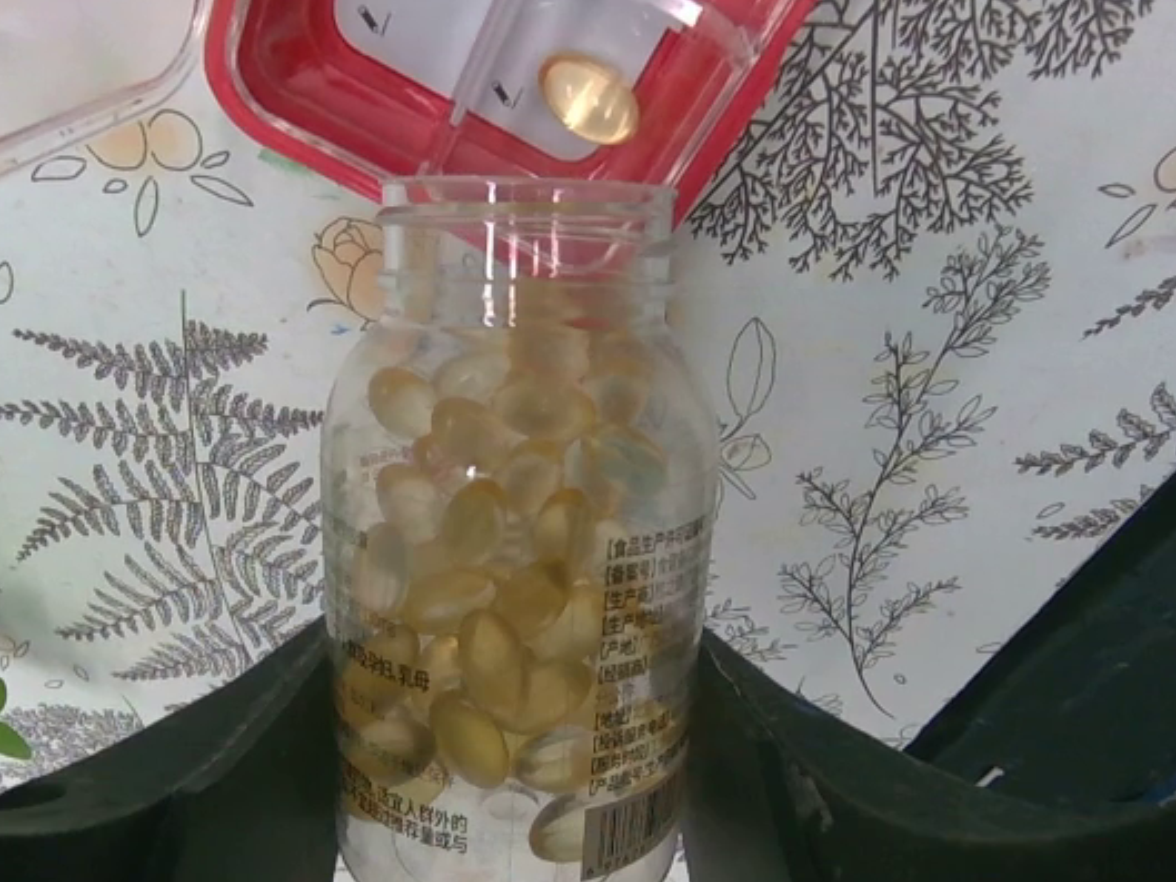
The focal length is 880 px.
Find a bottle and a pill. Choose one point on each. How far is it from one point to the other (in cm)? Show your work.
Bottle: pixel (521, 434), depth ~ 9.4 cm
Pill: pixel (590, 96), depth ~ 12.1 cm
Gap in the image plane ~ 5.1 cm
Depth gap = 12.1 - 9.4 = 2.7 cm
Total distance = sqrt(gap in the image plane**2 + depth gap**2) = sqrt(5.1**2 + 2.7**2) = 5.8 cm
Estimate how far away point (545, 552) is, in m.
0.096
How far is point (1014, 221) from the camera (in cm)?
13.3
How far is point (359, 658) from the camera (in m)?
0.107
